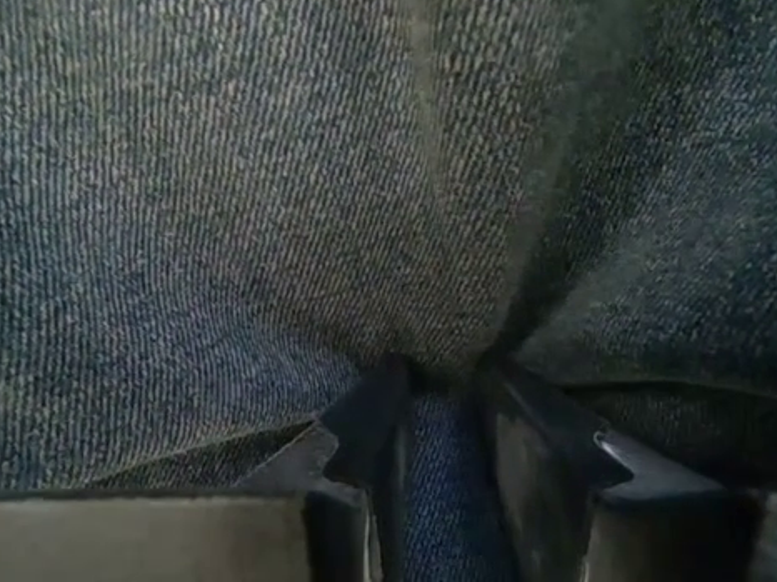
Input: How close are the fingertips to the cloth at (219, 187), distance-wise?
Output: 6 cm
